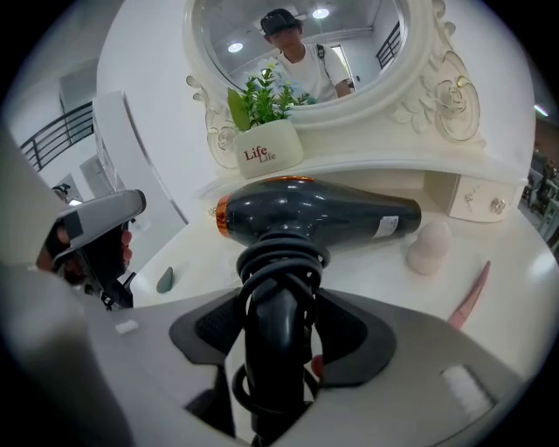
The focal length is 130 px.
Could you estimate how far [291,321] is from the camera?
8.2 centimetres

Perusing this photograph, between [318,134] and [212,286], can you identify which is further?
[318,134]

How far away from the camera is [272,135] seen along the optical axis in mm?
185

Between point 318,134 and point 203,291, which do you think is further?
point 318,134

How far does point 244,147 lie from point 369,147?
23.0 centimetres

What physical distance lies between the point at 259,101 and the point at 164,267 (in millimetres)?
401

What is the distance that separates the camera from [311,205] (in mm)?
114

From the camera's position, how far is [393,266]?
0.366 feet

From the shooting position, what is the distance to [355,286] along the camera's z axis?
0.11 metres

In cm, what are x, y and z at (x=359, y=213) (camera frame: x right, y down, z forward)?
(7.8, -0.9, 11.6)

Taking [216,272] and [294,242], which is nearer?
[294,242]

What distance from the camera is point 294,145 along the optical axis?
205 millimetres

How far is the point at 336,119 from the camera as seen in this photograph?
0.19 meters

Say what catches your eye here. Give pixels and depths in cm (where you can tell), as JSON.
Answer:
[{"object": "handle", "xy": [278, 349]}, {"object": "pink sponge", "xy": [429, 247]}, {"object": "tabletop", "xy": [376, 280], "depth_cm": 10.9}]

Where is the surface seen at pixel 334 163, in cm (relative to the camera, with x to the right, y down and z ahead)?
(7.8, -8.3, 16.7)

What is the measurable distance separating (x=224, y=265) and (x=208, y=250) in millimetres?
78

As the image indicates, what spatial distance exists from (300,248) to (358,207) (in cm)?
7.2

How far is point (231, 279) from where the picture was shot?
16.6cm
